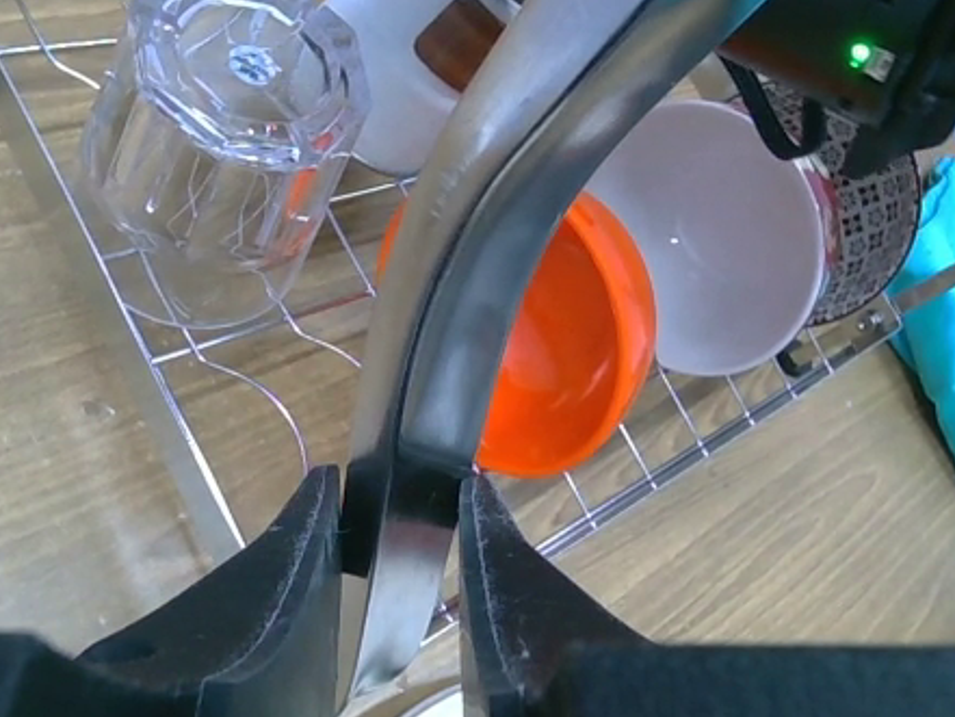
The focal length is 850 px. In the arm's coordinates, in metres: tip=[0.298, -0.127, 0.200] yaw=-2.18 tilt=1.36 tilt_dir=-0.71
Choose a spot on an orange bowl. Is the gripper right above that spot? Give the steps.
Orange bowl: pixel (579, 352)
Going straight down, the gripper lands at: (406, 491)
Offset right in the picture ~ 0.100 m
Offset up in the picture ~ 0.091 m
Picture right, in the arm's axes = (cos(yaw), sin(yaw)) = (cos(-2.18), sin(-2.18)) = (-0.572, -0.820)
Picture up, in the arm's axes = (-sin(yaw), cos(yaw)) = (0.820, -0.572)
Move = offset right * picture right + offset up * picture up = 0.100 * (-0.572, -0.820) + 0.091 * (0.820, -0.572) = (0.017, -0.134) m
New position = tip + move = (0.298, -0.127) + (0.017, -0.134) = (0.315, -0.261) m
Distance to move = sqrt(0.017**2 + (-0.134)**2) = 0.135 m
Lined up (within 0.02 m)? 0.135 >= 0.02, so no
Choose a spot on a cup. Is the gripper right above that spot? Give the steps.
Cup: pixel (200, 124)
Going straight down, the gripper lands at: (406, 491)
Offset right in the picture ~ -0.040 m
Offset up in the picture ~ 0.113 m
Picture right, in the arm's axes = (cos(yaw), sin(yaw)) = (cos(-2.18), sin(-2.18)) = (-0.572, -0.820)
Picture up, in the arm's axes = (-sin(yaw), cos(yaw)) = (0.820, -0.572)
Move = offset right * picture right + offset up * picture up = -0.040 * (-0.572, -0.820) + 0.113 * (0.820, -0.572) = (0.116, -0.032) m
New position = tip + move = (0.298, -0.127) + (0.116, -0.032) = (0.414, -0.159) m
Distance to move = sqrt(0.116**2 + (-0.032)**2) = 0.120 m
Lined up (within 0.02 m)? 0.120 >= 0.02, so no
